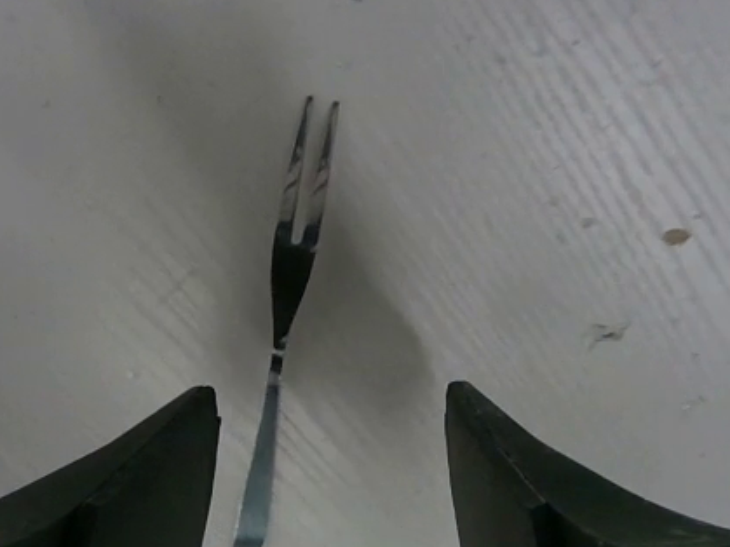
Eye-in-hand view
| the spot at (446, 277) z distance from camera (cm) | 15.8 |
| the spot at (293, 307) z distance from camera (cm) | 15.6 |
| true distance the spot at (150, 323) to the spot at (46, 291) (cm) | 2.5 |
| distance from the spot at (446, 277) to the spot at (110, 399) (cm) | 8.7 |
| direct distance the spot at (293, 307)–the spot at (302, 352) (cm) | 1.3 |
| the spot at (110, 399) distance to camera (cm) | 16.6 |
| measured depth of the spot at (511, 237) (cm) | 15.5 |
